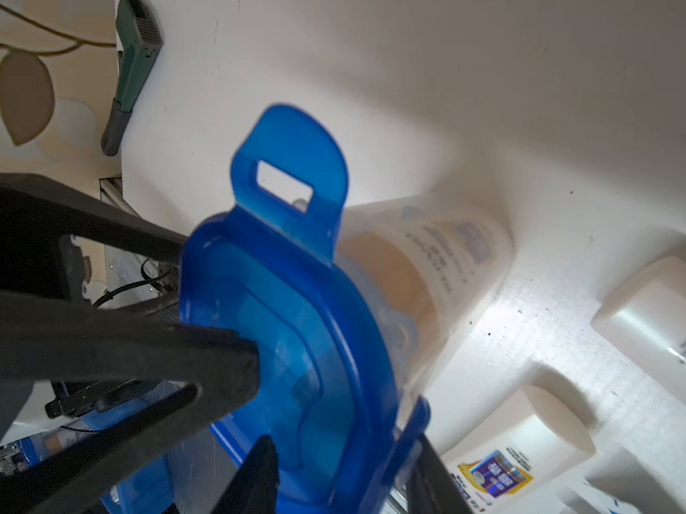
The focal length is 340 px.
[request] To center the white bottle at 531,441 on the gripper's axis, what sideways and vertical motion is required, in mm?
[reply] right: 98 mm / down: 66 mm
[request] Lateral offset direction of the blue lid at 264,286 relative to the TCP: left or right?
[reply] left
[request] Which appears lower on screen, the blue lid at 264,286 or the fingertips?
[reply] the fingertips
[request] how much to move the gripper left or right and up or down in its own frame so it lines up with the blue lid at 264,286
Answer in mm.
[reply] left: 18 mm / up: 44 mm
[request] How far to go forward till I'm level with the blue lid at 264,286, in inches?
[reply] 0.4 in
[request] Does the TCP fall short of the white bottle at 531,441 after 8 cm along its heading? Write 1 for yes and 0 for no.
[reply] 0
